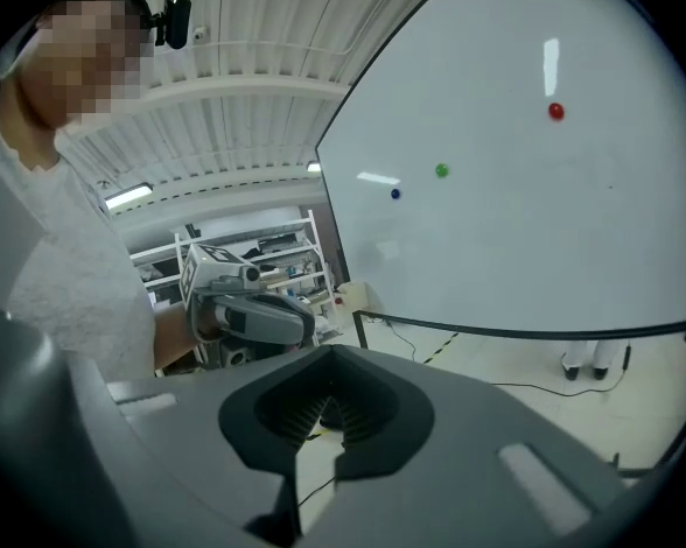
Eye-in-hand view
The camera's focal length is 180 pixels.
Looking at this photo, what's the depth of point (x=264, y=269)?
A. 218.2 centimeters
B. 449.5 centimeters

A

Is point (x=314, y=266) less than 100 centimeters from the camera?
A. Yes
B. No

B

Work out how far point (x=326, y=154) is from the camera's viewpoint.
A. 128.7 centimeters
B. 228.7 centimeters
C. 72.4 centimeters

C

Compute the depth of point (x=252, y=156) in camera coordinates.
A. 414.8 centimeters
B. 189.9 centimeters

B

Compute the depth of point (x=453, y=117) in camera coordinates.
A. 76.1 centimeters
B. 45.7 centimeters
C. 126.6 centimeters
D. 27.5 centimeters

D

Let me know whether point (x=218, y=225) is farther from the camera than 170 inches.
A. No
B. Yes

A

